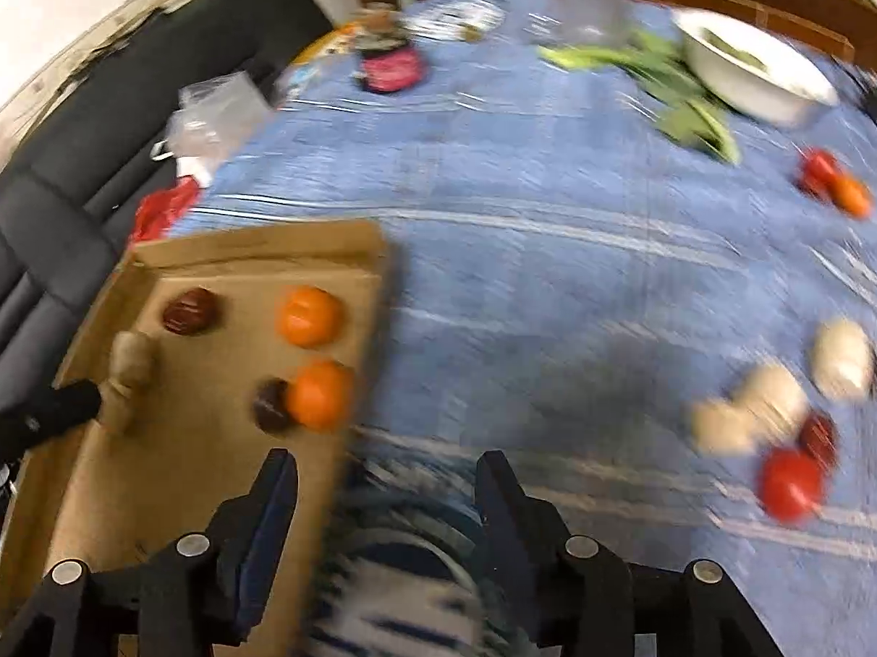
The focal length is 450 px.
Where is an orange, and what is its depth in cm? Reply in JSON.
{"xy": [319, 388], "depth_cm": 19.4}
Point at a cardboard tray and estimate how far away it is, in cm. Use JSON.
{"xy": [102, 499], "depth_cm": 22.3}
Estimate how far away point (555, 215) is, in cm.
24.2
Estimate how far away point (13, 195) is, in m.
0.721
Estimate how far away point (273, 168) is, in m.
0.340
